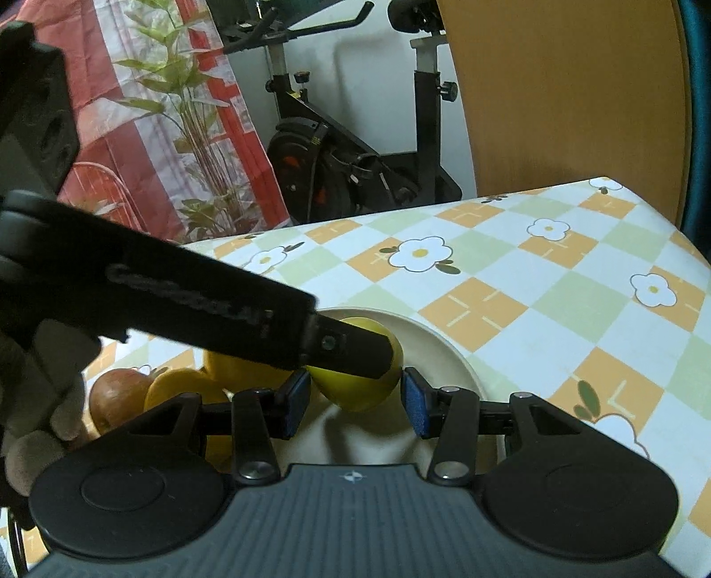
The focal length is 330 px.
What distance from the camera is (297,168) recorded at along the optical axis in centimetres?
116.5

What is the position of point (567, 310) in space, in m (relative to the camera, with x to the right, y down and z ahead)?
(0.140, 0.011, 0.184)

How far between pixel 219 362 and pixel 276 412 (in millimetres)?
84

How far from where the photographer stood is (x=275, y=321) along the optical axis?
82 millimetres

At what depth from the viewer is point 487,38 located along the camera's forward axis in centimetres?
28.9

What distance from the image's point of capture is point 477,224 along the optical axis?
298 mm

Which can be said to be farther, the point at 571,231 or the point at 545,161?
the point at 545,161

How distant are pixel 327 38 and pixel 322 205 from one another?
696 millimetres

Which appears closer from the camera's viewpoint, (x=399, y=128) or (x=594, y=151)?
(x=594, y=151)

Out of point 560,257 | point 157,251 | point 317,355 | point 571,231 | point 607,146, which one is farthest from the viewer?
point 607,146

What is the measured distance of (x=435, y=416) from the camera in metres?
0.095

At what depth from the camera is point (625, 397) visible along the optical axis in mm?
124

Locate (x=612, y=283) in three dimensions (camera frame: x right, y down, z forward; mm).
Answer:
(186, -7, 185)

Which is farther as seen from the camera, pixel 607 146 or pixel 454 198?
pixel 454 198

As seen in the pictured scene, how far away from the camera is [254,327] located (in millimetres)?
79

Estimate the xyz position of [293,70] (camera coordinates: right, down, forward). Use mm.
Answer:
(-261, -976, 1201)

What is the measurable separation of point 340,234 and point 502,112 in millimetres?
265

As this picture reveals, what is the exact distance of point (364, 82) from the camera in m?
1.068

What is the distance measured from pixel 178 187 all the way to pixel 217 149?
181mm

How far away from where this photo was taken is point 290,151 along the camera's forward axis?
3.699ft

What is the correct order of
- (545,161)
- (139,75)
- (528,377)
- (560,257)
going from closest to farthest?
(528,377)
(560,257)
(545,161)
(139,75)

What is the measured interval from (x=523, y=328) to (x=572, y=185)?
248 mm

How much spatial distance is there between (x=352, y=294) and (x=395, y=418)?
0.411 ft
